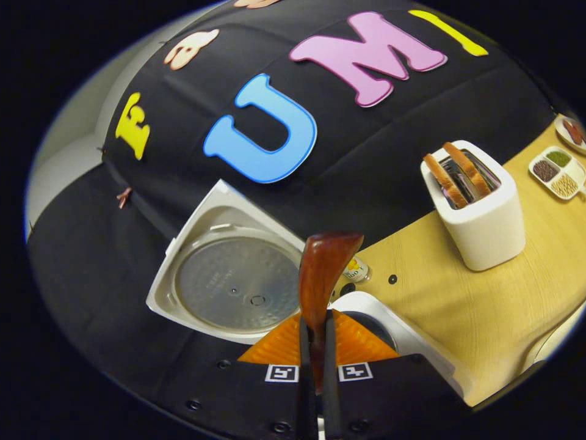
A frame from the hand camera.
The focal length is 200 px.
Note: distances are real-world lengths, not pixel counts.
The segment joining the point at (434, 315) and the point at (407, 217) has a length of 362 millimetres.
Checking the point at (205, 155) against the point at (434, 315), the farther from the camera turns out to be the point at (205, 155).
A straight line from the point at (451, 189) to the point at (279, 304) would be 304 millimetres long.
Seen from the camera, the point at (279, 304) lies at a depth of 255 millimetres.
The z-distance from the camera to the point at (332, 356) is 71 millimetres.
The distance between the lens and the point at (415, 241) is 410 millimetres.
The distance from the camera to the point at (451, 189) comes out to 195 millimetres.
